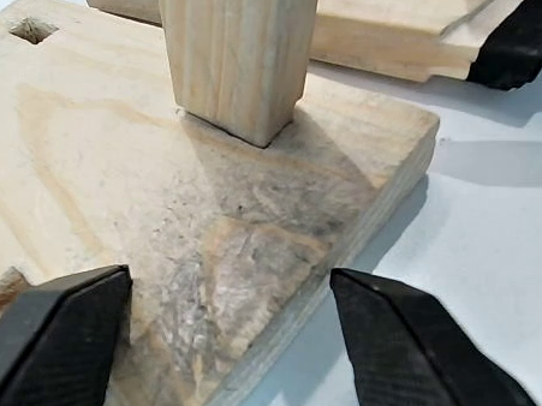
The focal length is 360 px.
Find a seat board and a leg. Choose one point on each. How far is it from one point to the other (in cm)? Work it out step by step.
Seat board: pixel (52, 168), depth ≈ 12.8 cm
Leg: pixel (237, 23), depth ≈ 9.4 cm
Offset in the image plane ≈ 7.1 cm
Depth offset = 12.8 − 9.4 = 3.4 cm
Distance = √(offset in the image plane² + depth offset²) = √(7.1² + 3.4²) = 7.9 cm
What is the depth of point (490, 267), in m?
0.117
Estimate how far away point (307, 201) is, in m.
0.102
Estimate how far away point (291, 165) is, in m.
0.109
